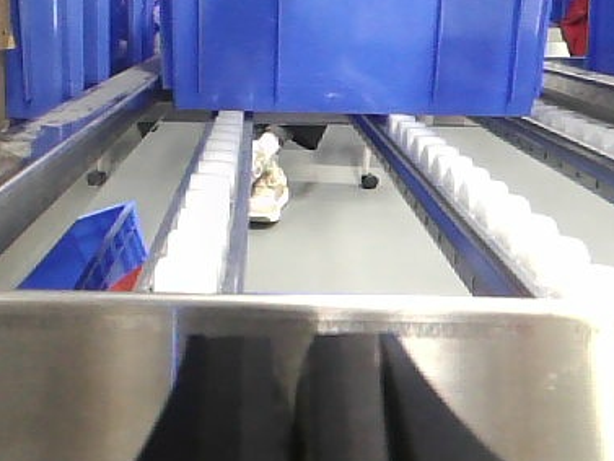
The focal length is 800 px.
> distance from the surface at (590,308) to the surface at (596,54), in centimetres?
94.2 centimetres
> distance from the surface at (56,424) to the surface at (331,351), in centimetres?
13.0 centimetres
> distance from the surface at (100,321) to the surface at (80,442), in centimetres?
3.1 centimetres
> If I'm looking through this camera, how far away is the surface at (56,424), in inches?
8.2 inches
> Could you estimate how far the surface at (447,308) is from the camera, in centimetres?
21.7 centimetres
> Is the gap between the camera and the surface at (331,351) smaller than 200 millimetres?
Yes
